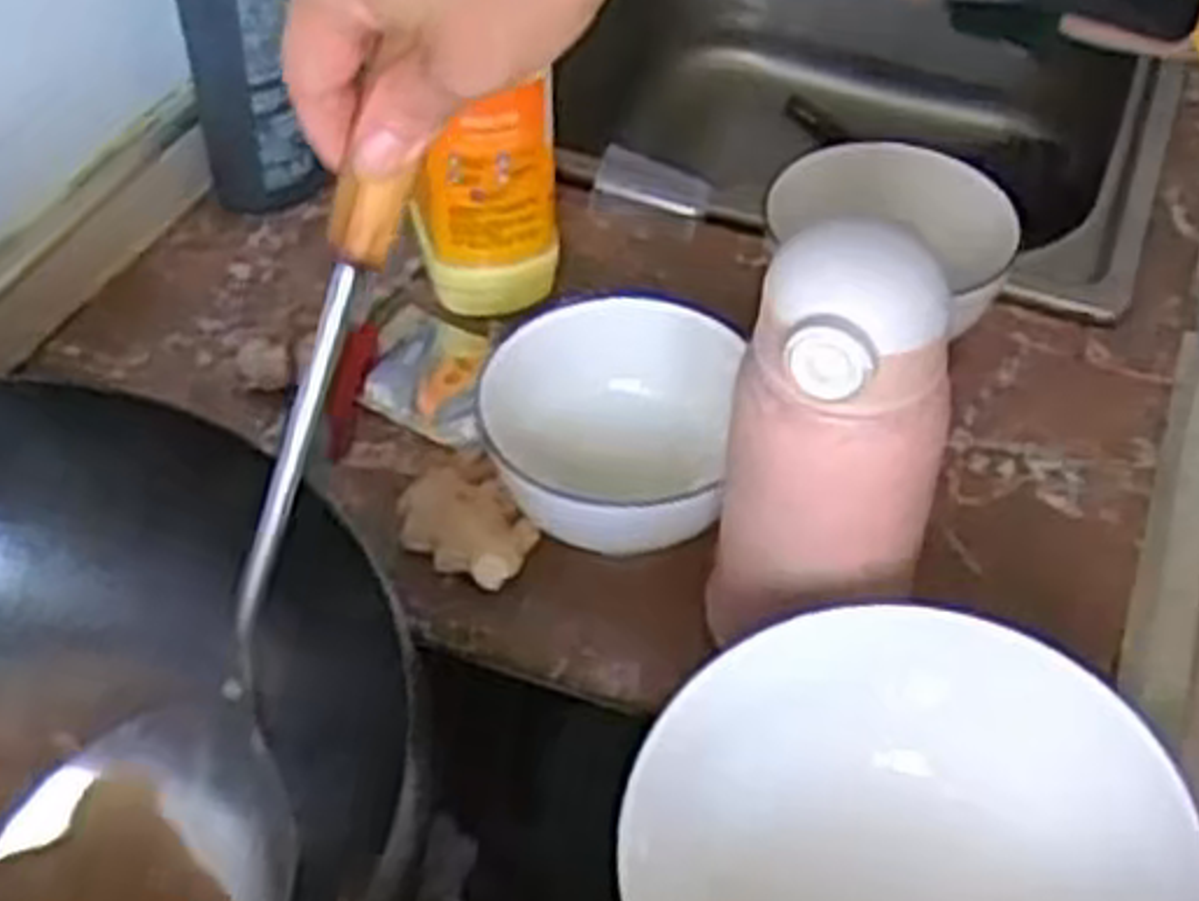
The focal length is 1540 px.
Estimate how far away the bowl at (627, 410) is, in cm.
68.4
